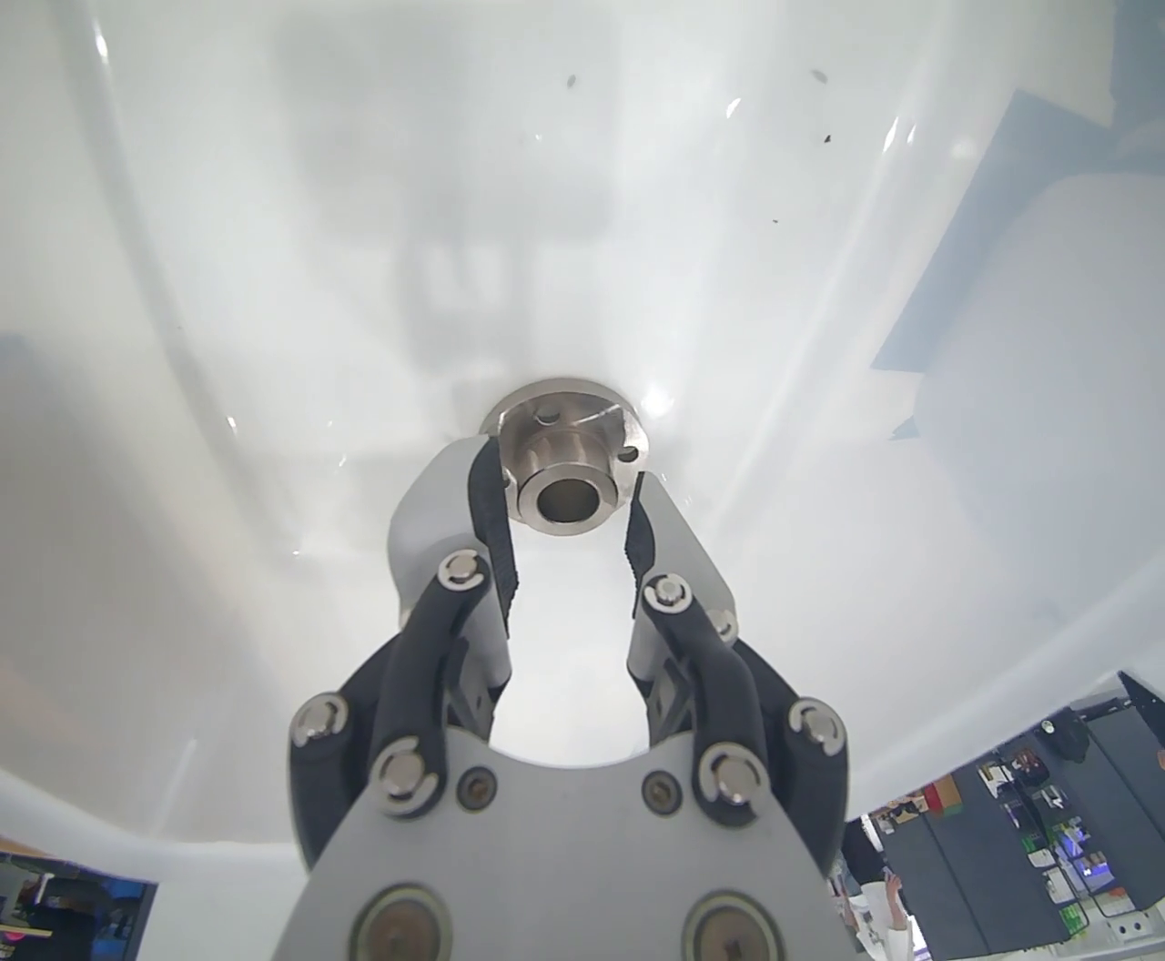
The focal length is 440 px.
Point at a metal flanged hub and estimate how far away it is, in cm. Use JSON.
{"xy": [565, 449], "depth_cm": 12.6}
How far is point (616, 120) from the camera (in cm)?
8.9
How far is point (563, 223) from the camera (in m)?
0.101
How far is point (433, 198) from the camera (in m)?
0.095
